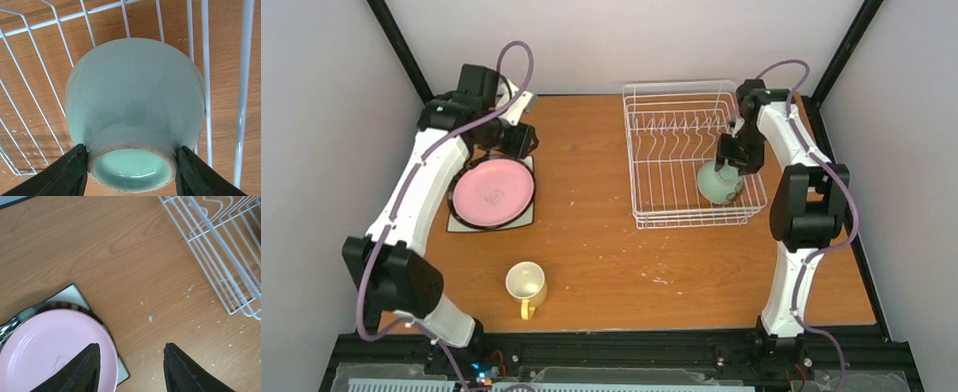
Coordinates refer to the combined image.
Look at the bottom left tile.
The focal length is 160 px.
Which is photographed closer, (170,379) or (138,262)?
(170,379)

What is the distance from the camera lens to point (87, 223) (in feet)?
1.22

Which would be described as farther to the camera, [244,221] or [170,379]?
[244,221]

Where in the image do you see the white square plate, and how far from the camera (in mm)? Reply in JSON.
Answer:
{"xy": [71, 292], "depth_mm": 318}

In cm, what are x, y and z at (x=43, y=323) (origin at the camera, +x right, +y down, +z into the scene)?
(-15.1, 5.1, 28.0)

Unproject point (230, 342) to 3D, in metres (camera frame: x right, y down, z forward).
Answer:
(0.223, 0.107, 0.350)

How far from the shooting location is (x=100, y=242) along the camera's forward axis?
36.7cm

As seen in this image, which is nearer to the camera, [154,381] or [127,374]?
[127,374]

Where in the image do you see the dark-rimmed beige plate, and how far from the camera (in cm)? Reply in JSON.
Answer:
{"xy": [65, 306], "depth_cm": 28.9}

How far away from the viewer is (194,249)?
38.3cm

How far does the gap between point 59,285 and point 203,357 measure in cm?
34.7

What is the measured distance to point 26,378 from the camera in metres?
0.27

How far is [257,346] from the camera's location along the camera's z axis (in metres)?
0.35

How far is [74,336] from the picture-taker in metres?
0.29

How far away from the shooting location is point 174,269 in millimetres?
370

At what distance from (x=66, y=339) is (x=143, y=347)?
0.503ft

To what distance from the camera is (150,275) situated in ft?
1.19

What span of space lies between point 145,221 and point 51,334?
0.32 meters

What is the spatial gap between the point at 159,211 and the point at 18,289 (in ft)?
1.21
